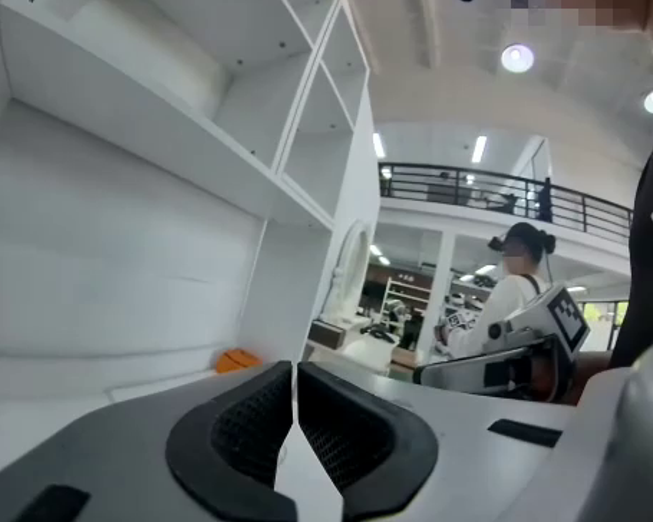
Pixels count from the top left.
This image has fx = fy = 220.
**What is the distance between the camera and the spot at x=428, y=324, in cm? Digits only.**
349.2

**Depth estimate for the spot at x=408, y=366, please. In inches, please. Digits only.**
56.1

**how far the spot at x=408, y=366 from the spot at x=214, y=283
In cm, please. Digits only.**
141.6

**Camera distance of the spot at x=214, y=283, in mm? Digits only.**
555

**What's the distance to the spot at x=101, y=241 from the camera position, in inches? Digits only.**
10.7

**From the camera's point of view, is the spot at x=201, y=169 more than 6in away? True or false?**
true

